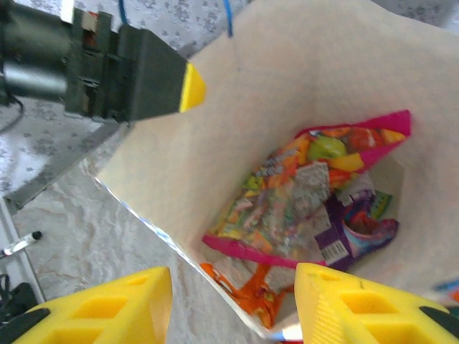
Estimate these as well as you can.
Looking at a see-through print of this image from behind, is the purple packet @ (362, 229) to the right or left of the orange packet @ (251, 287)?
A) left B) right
A) left
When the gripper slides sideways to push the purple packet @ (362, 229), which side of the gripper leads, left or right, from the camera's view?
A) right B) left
A) right
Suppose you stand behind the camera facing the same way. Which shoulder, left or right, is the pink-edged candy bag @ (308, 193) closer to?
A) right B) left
A) right
